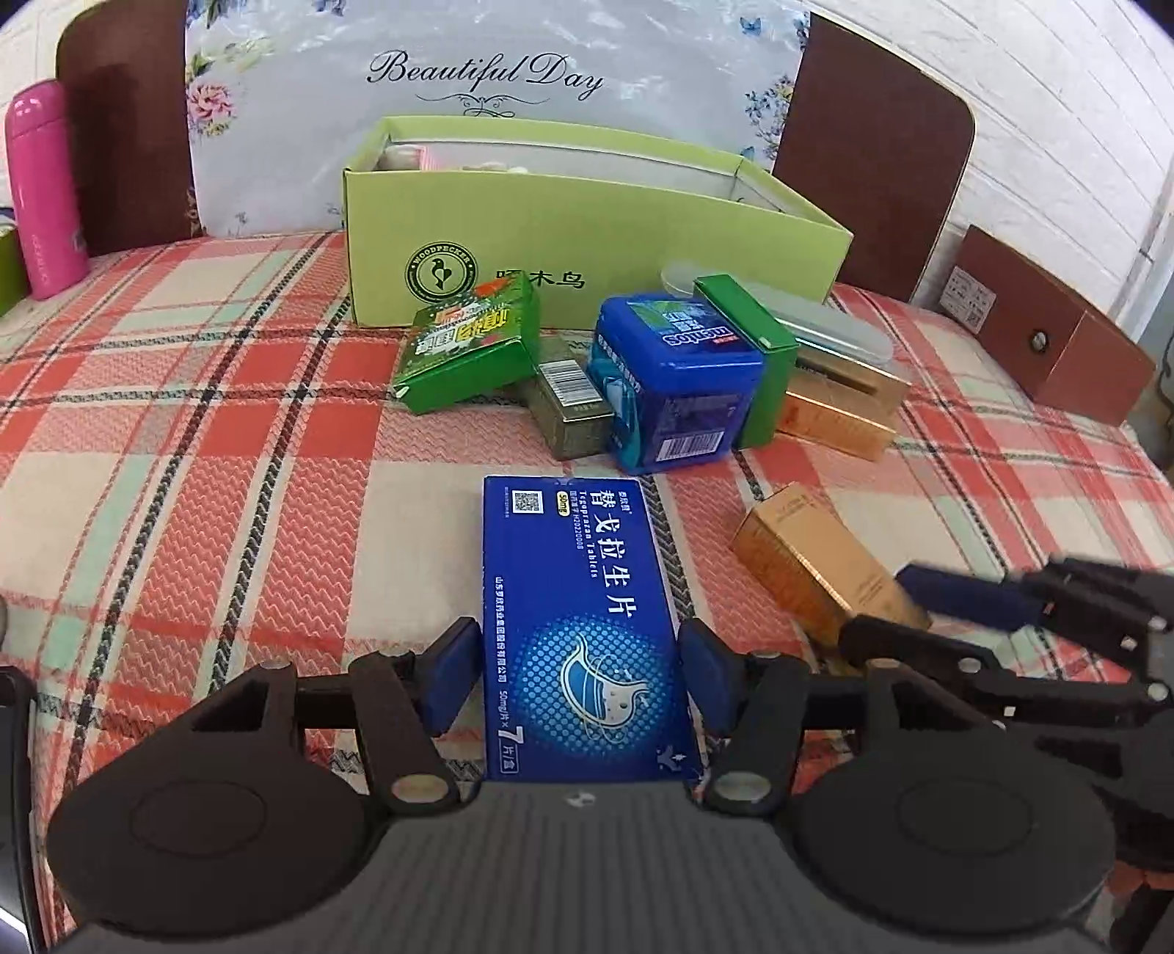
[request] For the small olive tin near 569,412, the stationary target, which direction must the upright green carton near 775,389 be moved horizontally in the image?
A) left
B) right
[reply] A
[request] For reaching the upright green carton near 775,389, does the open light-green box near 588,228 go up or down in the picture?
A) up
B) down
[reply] B
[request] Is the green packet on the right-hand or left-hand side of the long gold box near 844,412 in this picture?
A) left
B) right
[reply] A
